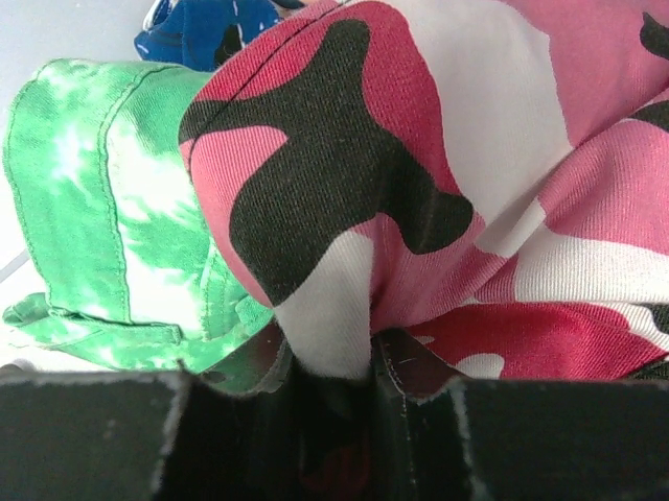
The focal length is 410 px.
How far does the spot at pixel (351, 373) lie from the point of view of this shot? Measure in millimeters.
Roughly 94 mm.
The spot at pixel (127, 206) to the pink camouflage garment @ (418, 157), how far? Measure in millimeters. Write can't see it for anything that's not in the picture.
Roughly 106 mm in a straight line.
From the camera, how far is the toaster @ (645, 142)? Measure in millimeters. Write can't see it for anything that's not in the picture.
can't see it
